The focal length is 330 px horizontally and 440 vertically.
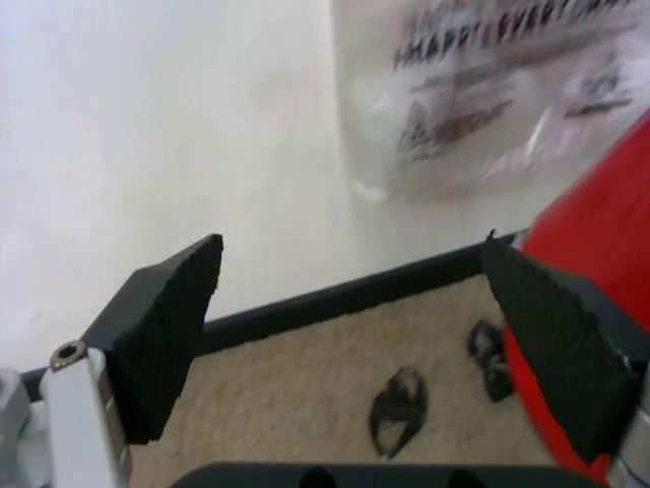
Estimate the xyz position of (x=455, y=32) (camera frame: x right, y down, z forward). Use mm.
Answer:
(124, -149, 306)

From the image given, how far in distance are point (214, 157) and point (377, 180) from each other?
0.182 metres

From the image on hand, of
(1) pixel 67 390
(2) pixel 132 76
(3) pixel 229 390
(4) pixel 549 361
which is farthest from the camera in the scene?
(3) pixel 229 390

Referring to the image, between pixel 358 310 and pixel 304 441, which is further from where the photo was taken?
pixel 358 310

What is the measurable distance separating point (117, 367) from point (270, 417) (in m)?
0.409

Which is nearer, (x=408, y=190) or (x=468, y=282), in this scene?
(x=408, y=190)

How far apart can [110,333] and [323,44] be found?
0.308 m

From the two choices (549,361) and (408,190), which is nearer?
(549,361)

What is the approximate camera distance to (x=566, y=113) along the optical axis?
34.1cm

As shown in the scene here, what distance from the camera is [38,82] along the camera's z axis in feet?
0.995

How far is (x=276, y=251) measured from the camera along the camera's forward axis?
17.70 inches

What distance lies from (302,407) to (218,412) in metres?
0.119

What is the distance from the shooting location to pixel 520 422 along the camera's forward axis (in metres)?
0.413

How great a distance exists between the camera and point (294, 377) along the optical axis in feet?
1.582

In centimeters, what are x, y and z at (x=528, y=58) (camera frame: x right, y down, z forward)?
(20.2, -13.7, 32.1)

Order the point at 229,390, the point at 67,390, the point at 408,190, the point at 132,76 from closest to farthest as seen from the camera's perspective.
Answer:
the point at 67,390 < the point at 132,76 < the point at 408,190 < the point at 229,390

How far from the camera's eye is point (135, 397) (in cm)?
7.7

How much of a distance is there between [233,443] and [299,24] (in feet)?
1.271

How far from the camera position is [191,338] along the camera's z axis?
10.1cm

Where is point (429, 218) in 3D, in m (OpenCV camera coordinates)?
(0.151, -0.029, 0.467)

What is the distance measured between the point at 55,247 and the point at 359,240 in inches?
14.84

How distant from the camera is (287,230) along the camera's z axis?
17.18 inches

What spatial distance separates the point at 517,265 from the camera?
103 millimetres
